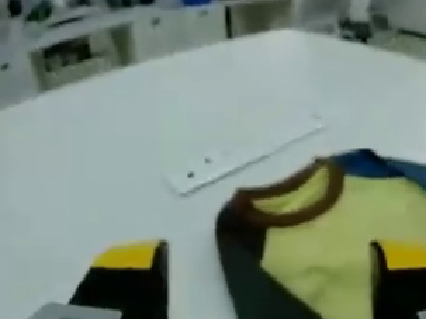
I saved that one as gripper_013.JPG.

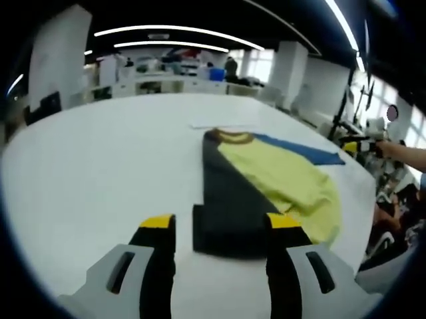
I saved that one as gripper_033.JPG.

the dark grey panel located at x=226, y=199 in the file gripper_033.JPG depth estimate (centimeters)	20.5
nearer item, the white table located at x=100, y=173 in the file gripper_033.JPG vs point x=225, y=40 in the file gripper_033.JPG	white table located at x=100, y=173 in the file gripper_033.JPG
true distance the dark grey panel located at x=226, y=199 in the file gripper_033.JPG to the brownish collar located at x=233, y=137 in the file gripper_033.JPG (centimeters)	23.8
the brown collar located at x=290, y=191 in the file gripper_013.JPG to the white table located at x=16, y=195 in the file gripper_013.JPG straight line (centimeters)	38.8
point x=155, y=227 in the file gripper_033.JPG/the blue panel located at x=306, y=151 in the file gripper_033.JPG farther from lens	blue panel located at x=306, y=151 in the file gripper_033.JPG
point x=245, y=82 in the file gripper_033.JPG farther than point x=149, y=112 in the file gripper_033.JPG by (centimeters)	204.7
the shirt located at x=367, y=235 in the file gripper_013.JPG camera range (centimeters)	25.0
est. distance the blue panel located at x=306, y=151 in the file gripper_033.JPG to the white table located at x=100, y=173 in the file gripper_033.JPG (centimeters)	59.9
